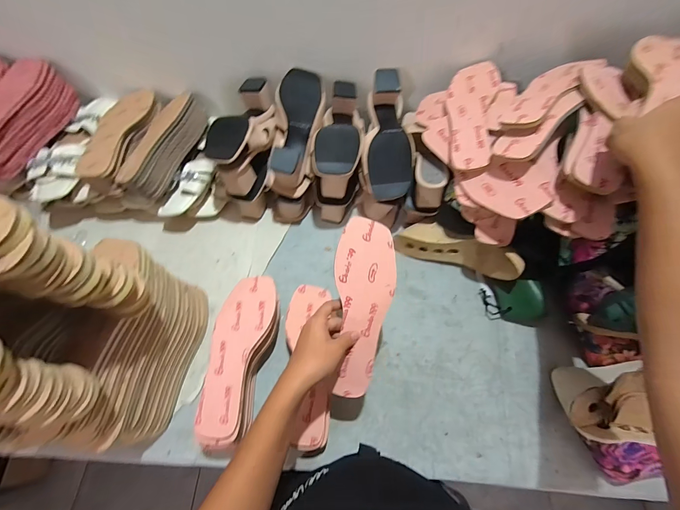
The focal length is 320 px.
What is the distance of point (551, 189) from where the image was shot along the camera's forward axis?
458 millimetres

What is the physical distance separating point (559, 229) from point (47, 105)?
0.95 m

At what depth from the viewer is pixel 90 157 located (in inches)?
23.13

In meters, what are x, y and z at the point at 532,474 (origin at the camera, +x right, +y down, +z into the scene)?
(0.291, 0.331, 0.480)

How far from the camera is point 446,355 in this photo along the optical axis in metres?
0.56

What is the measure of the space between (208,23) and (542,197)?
72.8 centimetres

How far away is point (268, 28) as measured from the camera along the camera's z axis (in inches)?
28.72

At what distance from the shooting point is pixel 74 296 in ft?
0.96

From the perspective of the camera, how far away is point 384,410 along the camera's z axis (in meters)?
0.53

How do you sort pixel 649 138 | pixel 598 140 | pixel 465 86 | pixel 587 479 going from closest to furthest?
pixel 649 138 → pixel 598 140 → pixel 587 479 → pixel 465 86

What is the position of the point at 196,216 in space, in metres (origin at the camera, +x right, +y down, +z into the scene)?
(-0.304, -0.082, 0.675)

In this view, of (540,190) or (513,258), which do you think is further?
(513,258)

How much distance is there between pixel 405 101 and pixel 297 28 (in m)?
0.32

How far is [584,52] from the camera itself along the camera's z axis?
23.44 inches

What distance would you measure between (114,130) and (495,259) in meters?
0.77

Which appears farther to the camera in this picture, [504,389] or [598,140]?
[504,389]

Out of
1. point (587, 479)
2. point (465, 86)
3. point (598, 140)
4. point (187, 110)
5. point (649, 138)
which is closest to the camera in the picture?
point (649, 138)

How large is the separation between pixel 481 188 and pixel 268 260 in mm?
414

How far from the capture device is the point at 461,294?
614 millimetres

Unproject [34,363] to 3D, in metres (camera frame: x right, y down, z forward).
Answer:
(-0.283, 0.101, 0.294)

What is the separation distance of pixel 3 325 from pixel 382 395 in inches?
21.47

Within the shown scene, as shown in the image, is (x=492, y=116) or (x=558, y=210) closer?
(x=558, y=210)

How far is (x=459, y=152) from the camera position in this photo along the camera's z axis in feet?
1.71
